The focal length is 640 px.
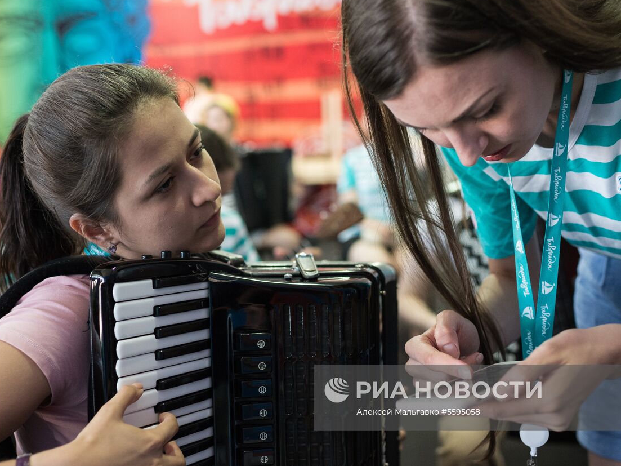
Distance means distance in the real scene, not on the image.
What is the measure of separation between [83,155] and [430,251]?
2.06 feet

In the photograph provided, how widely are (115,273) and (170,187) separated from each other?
0.23 m

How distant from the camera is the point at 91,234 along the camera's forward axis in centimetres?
115

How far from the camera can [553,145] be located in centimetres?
107

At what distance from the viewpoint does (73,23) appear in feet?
13.5

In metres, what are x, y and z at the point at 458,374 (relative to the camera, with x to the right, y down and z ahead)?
(0.19, 0.19, 0.85)

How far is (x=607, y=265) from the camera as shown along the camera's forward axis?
1270 mm

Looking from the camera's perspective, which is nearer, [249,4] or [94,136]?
[94,136]

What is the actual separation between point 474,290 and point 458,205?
2.62 feet

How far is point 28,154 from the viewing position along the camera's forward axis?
3.71ft

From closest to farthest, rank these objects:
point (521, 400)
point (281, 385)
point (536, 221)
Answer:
1. point (521, 400)
2. point (281, 385)
3. point (536, 221)

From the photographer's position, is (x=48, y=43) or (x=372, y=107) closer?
(x=372, y=107)

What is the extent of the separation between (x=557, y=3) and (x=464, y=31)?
6.7 inches

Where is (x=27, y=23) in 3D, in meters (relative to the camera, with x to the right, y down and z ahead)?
(-1.78, -1.32, 4.05)

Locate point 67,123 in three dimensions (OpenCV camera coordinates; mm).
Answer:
(-406, -183, 1075)

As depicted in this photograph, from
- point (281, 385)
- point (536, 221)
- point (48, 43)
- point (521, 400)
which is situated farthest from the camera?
point (48, 43)

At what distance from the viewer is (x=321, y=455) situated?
1017 millimetres

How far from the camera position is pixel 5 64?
13.3 ft

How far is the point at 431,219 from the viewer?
1.14m

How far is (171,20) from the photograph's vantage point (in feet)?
14.2

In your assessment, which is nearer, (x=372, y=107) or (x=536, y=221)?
(x=372, y=107)

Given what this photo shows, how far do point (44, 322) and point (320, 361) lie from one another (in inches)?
16.6

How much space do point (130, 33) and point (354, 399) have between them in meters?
3.85
